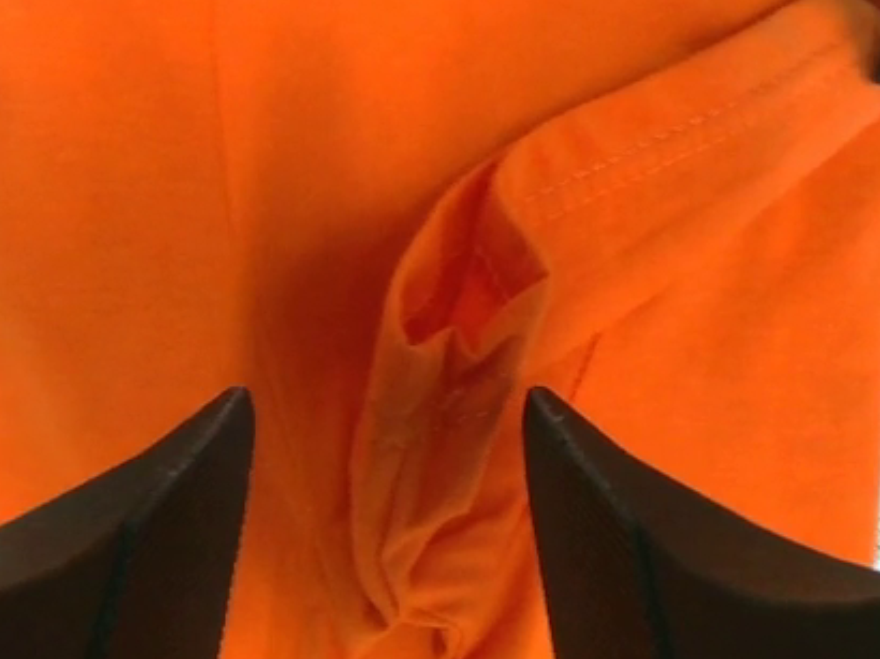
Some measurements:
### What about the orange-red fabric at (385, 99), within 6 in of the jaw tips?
yep

